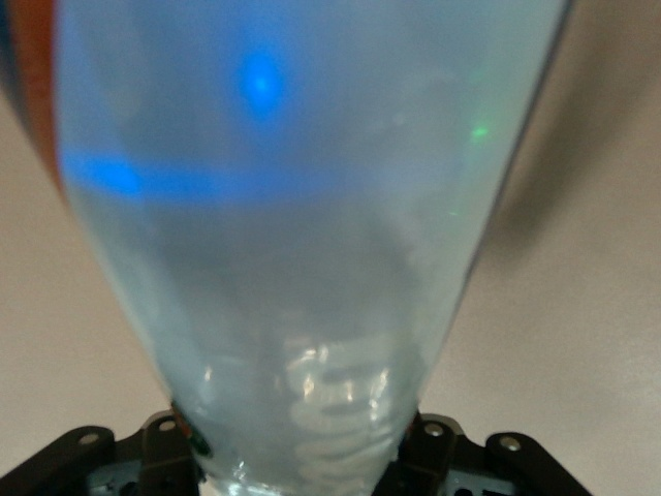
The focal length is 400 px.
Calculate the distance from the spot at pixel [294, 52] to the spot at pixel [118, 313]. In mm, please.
approximately 132 millimetres
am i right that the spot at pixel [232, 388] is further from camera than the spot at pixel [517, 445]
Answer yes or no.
yes
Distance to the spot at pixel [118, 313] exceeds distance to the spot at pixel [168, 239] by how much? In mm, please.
approximately 33 millimetres
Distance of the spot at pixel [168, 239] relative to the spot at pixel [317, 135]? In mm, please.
approximately 64 millimetres
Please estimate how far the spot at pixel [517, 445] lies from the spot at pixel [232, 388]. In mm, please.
approximately 97 millimetres
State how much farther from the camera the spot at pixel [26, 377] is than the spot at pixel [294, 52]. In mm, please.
approximately 114 millimetres
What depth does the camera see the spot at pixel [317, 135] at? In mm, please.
approximately 109 millimetres
